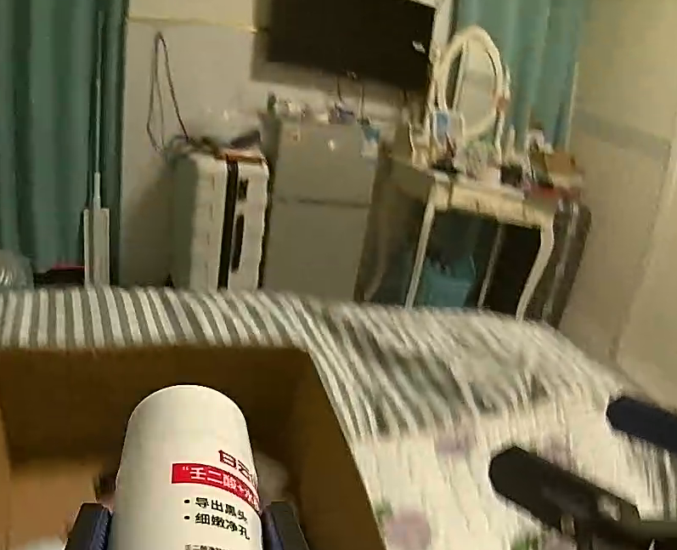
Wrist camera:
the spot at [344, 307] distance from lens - 68.3 cm.
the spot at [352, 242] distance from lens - 208.7 cm.
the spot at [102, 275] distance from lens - 212.2 cm.
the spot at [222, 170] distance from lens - 173.0 cm.
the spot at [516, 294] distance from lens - 252.2 cm.
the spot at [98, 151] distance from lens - 198.7 cm.
